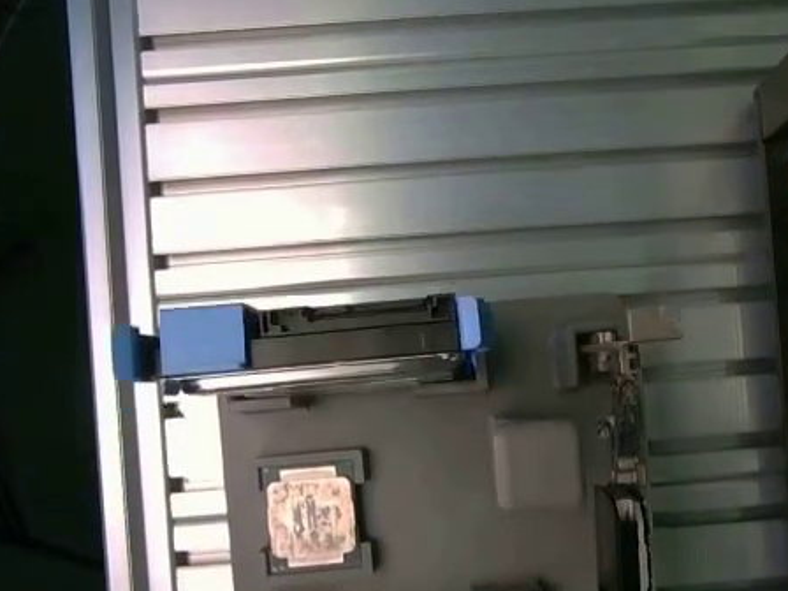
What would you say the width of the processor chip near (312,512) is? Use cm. 4.4 cm
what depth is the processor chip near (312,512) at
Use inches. 13.7 in
